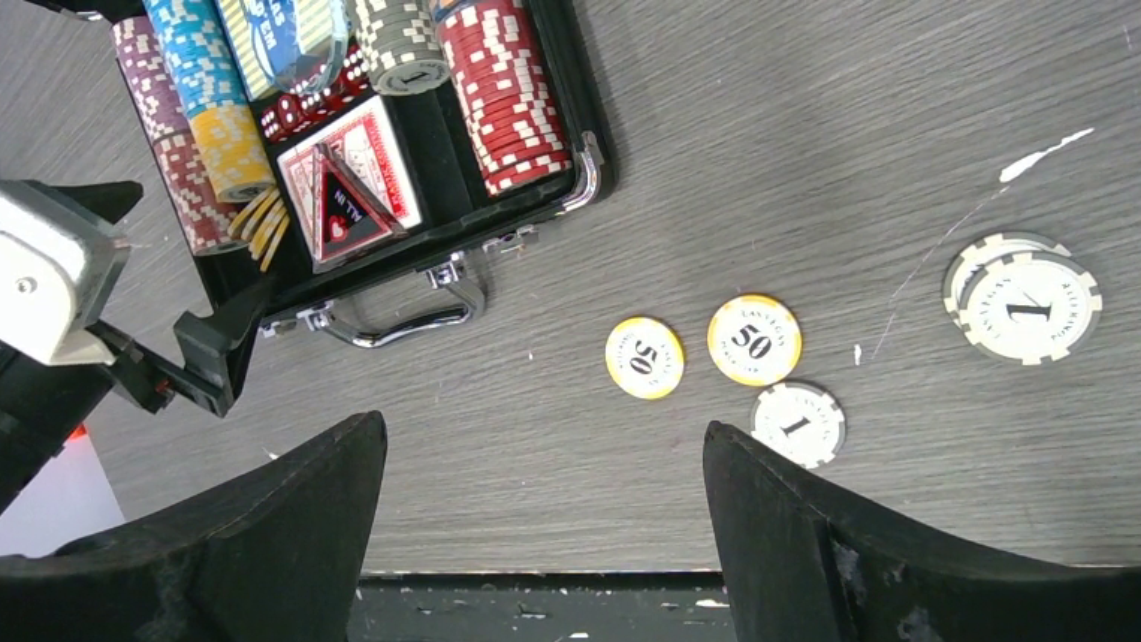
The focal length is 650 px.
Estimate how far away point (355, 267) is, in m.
0.33
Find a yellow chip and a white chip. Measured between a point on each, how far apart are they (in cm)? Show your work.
Yellow chip: at (752, 332), depth ~ 27.7 cm
White chip: at (643, 344), depth ~ 30.5 cm
Difference across the image ~ 4.3 cm
Depth difference = 30.5 - 27.7 = 2.8 cm
Straight-line distance = sqrt(difference across the image**2 + depth difference**2) = sqrt(4.3**2 + 2.8**2) = 5.1 cm
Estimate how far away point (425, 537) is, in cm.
43.4
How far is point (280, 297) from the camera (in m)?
0.38
